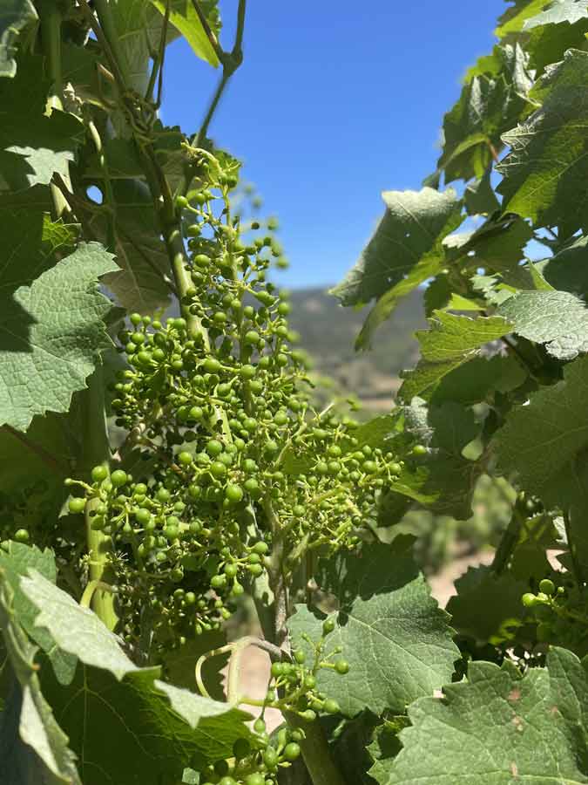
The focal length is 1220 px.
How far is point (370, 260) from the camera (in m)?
0.758
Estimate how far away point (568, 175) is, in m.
0.595
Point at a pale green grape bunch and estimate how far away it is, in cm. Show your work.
Location: (224, 438)
Endpoints: (206, 630), (231, 162)
Size in the image = √((231 - 206)² + (630 - 162)²) = 469 px
Physical size ≈ 20.1 cm
Distance = focal length × physical size / size in the image = 1220 × 20.1 / 469 = 52.3 cm
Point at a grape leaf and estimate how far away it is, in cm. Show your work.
Location: (379, 631)
Endpoints: (356, 556), (403, 709)
Size in the image = √((403 - 356)² + (709 - 556)²) = 160 px
Physical size ≈ 7.1 cm
Distance = focal length × physical size / size in the image = 1220 × 7.1 / 160 = 54.1 cm
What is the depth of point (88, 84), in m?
0.613
